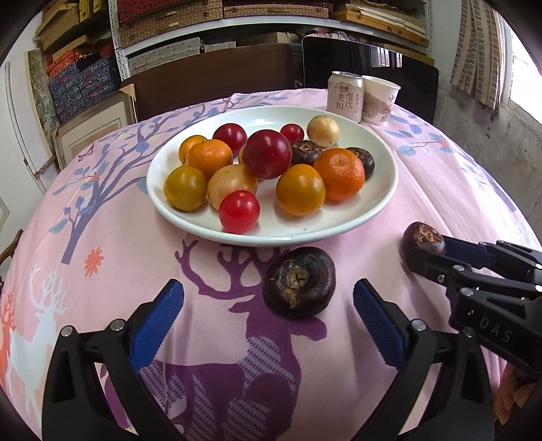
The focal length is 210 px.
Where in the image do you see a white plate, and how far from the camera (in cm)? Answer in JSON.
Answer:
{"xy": [382, 200], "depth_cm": 13.3}

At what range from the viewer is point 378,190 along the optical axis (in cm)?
16.1

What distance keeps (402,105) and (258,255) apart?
53.27 inches

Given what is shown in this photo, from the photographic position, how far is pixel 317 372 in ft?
0.314

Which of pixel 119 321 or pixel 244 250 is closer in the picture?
pixel 119 321

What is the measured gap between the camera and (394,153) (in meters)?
0.243

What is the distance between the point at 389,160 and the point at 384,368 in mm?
183

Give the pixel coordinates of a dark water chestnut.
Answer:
[422,237]

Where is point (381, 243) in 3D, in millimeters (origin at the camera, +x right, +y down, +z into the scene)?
(93, 16, 152)

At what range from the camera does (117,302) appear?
0.413 feet

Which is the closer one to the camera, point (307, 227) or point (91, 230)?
point (307, 227)

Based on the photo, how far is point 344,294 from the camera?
0.127 metres

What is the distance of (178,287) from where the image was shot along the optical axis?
10.6cm

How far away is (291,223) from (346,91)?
0.852 feet

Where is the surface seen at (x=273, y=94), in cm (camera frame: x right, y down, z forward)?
(1.2, -30.6, 42.7)

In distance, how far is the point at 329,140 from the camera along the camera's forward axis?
0.225m

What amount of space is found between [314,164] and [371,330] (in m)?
0.131

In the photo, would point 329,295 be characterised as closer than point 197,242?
Yes

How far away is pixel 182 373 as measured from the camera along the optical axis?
9.6cm
